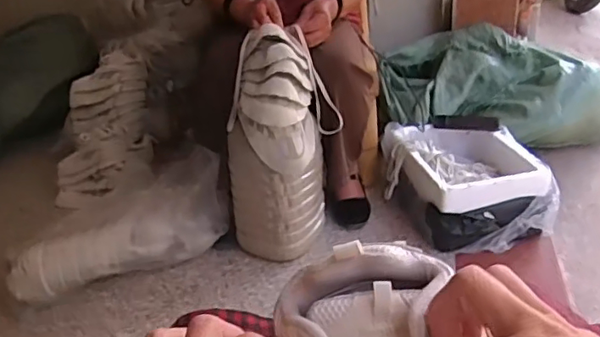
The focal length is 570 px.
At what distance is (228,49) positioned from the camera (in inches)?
56.21

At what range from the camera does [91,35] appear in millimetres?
1980

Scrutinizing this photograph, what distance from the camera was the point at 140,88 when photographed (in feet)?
5.415

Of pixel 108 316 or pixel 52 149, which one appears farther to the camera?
pixel 52 149

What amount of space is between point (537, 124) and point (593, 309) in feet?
1.814

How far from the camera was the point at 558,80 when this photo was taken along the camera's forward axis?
1.486m

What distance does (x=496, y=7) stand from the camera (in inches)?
75.48

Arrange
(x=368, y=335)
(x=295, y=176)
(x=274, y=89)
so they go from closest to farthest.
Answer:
(x=368, y=335) → (x=274, y=89) → (x=295, y=176)

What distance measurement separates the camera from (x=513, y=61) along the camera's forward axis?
5.273 ft

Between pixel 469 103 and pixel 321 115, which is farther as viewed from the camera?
pixel 469 103

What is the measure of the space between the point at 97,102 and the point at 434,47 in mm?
1015

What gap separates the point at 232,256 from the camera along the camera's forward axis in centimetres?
130.4

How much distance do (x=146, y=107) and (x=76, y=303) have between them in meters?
0.725

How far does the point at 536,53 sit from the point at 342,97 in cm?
76.0

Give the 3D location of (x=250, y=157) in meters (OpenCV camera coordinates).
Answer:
(-0.101, -0.022, 1.155)

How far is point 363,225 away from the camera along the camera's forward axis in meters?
1.342

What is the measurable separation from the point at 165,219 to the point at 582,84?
3.645ft

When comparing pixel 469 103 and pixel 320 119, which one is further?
pixel 469 103

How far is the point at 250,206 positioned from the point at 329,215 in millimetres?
236

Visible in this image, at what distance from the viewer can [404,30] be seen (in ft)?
6.632

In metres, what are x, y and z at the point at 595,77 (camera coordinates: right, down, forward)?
(0.778, -0.240, 1.490)

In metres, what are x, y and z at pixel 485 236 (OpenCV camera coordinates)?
(0.402, 0.148, 1.228)

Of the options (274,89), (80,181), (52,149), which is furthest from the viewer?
(52,149)
